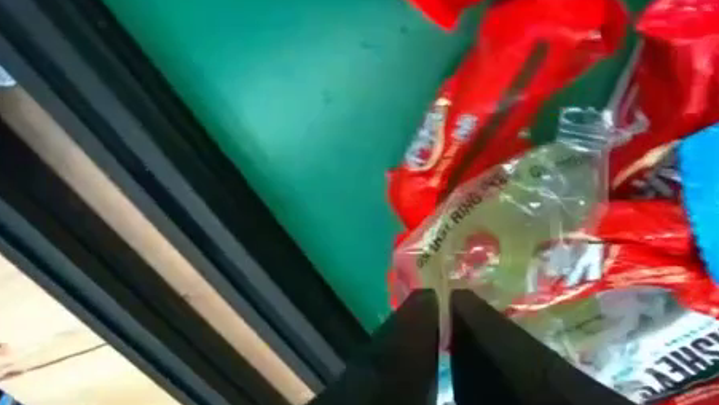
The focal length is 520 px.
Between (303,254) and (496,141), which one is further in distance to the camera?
(303,254)

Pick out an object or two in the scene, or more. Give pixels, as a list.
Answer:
- clear-and-red wrapper [515, 230]

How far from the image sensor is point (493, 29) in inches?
3.96

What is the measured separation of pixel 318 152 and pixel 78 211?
0.082 metres

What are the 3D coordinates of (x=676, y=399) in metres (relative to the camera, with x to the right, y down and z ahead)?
(0.105, 0.065, 0.159)

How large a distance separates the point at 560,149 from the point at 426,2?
4.0cm

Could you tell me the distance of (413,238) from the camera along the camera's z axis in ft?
0.386

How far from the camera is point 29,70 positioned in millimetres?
125

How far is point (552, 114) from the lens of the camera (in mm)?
119

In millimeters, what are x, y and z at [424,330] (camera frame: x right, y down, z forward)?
(11, 21, 82)

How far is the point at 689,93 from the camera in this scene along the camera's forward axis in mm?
96

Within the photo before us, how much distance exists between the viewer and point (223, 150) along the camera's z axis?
149 millimetres

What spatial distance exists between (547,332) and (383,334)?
0.220 feet

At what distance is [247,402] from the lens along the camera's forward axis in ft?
0.674

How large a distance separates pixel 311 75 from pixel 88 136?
5.7 centimetres

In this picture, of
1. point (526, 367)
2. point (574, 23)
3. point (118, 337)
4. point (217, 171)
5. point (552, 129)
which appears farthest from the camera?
point (118, 337)

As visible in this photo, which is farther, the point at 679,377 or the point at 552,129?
the point at 679,377

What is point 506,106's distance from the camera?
0.105m
